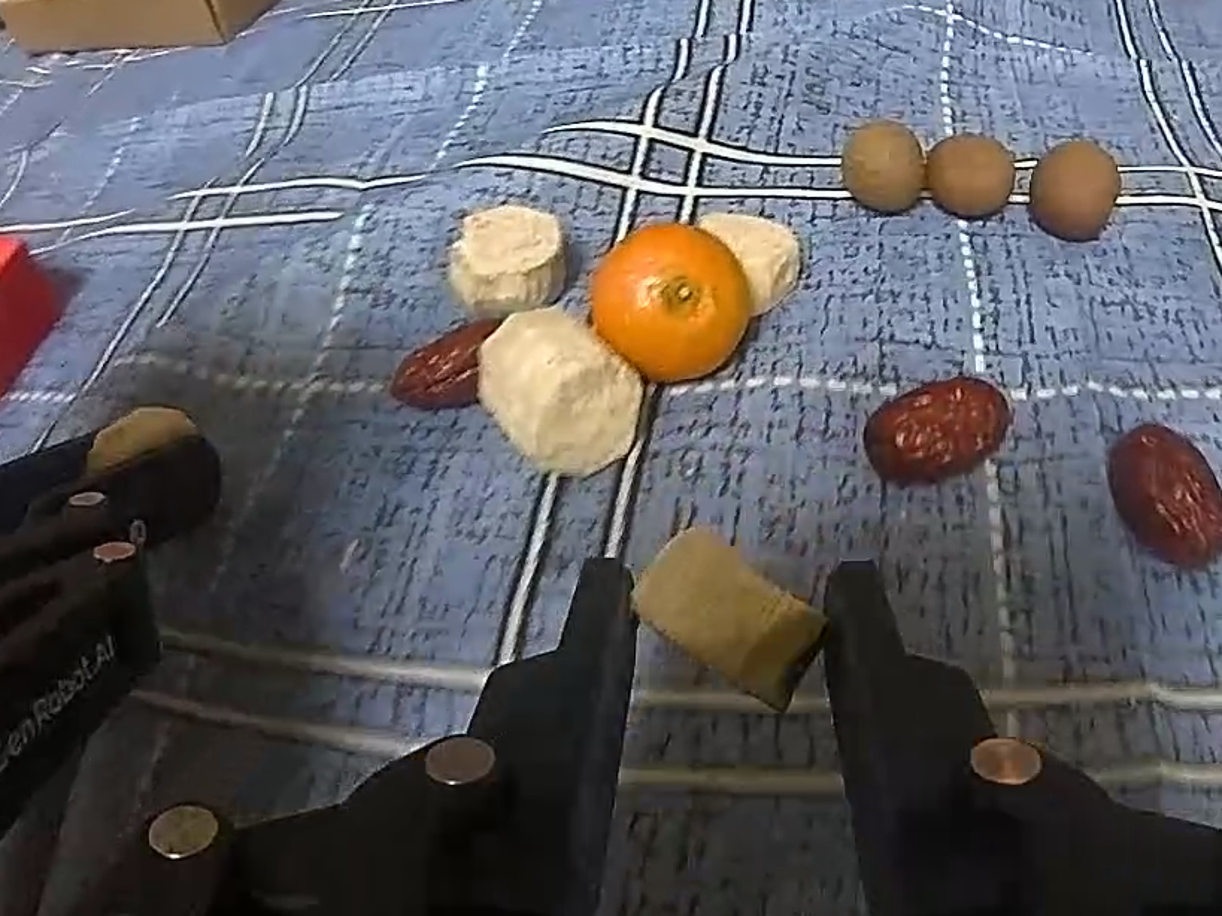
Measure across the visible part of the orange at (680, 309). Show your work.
Real size: about 3.3 cm
Edge pixels: (616, 245), (728, 357)
Apparent size = sqrt((728 - 616)^2 + (357 - 245)^2) = 158 px
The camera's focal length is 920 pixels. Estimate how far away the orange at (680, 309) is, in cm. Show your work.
Distance = focal length * real size / apparent size = 920 * 3.3 / 158 = 19.2 cm
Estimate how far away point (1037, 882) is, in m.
0.061
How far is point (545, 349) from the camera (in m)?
0.176
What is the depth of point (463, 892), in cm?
6.5
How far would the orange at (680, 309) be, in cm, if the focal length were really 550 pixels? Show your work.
Distance = focal length * real size / apparent size = 550 * 3.3 / 158 = 11.5 cm
